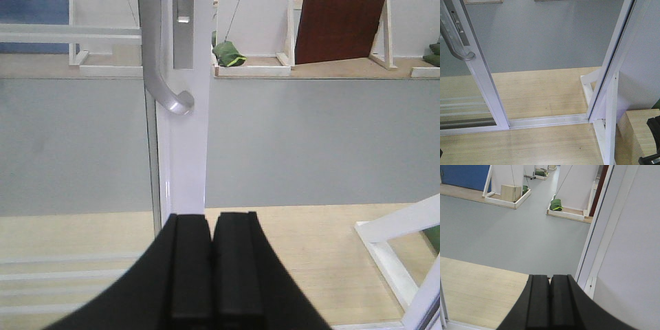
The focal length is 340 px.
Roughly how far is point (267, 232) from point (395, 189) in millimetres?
718

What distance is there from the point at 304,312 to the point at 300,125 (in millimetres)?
2107

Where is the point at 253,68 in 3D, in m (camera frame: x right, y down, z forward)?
(0.330, -0.677, 2.736)

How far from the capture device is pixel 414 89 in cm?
268.9

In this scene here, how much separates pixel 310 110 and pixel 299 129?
0.992 ft

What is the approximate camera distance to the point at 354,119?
7.234ft

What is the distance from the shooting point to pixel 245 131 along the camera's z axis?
1990 mm

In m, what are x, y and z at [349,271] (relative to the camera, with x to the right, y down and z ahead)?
(0.457, 0.399, 1.145)

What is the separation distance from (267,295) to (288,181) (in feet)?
5.139

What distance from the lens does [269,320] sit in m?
0.069

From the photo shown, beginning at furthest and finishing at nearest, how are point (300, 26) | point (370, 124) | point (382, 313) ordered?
point (300, 26) > point (370, 124) > point (382, 313)

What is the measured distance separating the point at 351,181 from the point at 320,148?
0.968 ft

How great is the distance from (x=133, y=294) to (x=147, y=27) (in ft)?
1.148

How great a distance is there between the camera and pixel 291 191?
5.049 feet

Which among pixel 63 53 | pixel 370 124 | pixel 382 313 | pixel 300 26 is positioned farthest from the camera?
pixel 300 26

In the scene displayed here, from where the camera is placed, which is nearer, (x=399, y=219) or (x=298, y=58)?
(x=399, y=219)

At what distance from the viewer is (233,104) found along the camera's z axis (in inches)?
90.96

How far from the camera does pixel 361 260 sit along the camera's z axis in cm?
118.4

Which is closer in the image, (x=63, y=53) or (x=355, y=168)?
(x=63, y=53)

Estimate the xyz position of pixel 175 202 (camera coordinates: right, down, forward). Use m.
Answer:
(-0.063, 0.084, 0.566)

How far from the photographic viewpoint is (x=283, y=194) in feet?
4.970

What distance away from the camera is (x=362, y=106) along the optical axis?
2380mm

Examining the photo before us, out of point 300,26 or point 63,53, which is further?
point 300,26
